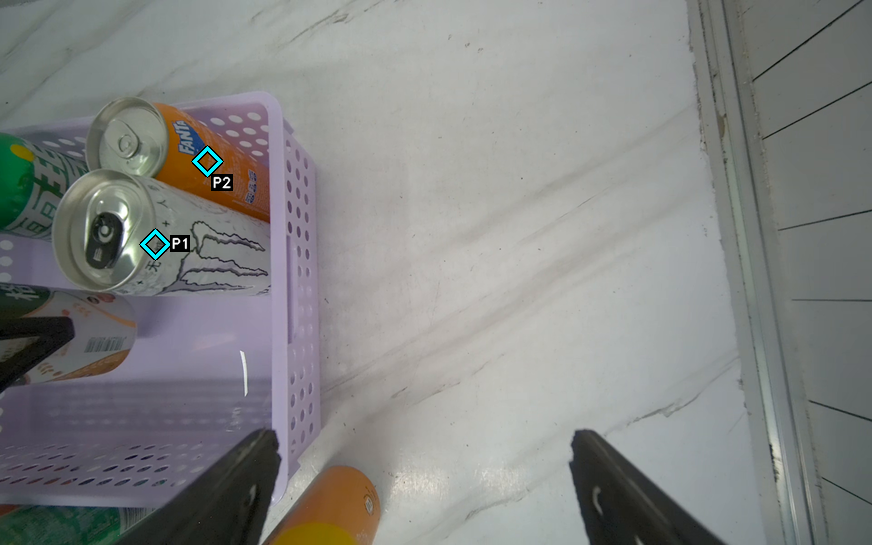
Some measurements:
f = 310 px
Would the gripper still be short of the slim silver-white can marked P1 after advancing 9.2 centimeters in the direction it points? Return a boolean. false
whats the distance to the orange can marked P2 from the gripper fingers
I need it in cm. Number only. 21.6
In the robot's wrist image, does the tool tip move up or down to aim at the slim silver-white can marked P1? up
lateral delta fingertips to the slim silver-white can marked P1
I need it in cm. left by 12.8
